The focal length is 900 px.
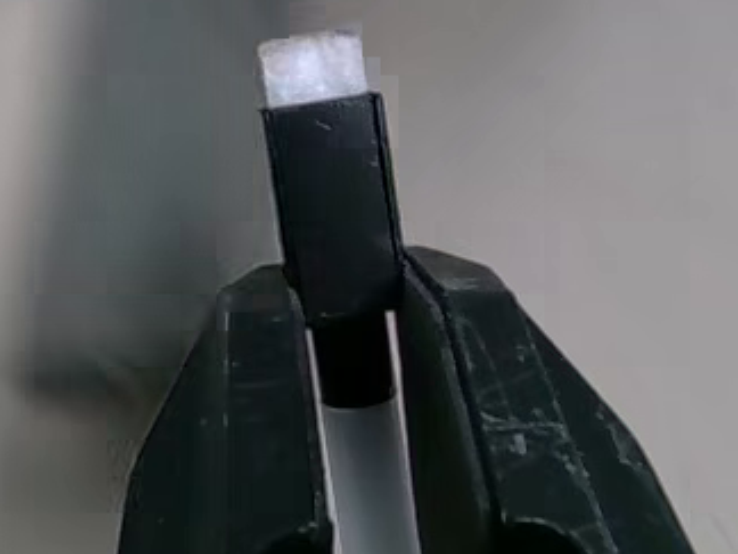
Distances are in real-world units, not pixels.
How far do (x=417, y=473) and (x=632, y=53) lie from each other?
145mm

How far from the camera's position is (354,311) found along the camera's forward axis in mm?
99

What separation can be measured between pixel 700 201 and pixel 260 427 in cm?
14.3

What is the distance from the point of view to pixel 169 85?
0.207 metres

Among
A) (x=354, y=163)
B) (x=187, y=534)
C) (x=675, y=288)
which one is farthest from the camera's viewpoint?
(x=675, y=288)

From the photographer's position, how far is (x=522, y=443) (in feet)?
0.232

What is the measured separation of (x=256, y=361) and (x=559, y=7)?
15.8cm

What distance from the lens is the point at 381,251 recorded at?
0.098m

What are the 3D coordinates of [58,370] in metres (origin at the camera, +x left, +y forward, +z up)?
(0.069, 0.195, -0.021)

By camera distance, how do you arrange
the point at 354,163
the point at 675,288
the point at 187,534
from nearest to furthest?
the point at 187,534 < the point at 354,163 < the point at 675,288

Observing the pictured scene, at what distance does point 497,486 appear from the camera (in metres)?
0.068

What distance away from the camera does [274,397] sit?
75mm

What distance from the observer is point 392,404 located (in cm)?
10.4

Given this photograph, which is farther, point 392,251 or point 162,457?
point 392,251

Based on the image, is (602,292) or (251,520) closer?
(251,520)

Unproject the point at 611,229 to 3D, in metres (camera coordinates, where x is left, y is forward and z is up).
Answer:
(-0.049, 0.191, 0.010)

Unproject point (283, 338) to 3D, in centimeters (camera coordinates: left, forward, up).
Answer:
(0.8, 8.3, -0.6)

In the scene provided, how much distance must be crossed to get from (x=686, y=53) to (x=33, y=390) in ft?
0.531

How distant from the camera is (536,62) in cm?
20.7

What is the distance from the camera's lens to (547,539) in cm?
6.6

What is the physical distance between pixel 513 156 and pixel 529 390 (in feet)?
0.427

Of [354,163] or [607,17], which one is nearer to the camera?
[354,163]

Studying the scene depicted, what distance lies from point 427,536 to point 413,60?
148 mm
